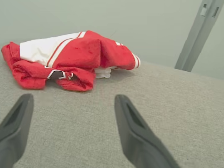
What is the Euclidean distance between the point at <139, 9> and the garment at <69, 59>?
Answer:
504 mm
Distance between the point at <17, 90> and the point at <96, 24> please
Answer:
533 mm
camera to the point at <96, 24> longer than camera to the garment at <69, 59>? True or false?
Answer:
true
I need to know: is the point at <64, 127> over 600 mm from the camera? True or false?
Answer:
false
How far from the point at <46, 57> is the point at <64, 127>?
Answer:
131 mm
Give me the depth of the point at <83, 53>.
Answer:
320 mm
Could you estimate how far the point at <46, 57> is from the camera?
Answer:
321 mm
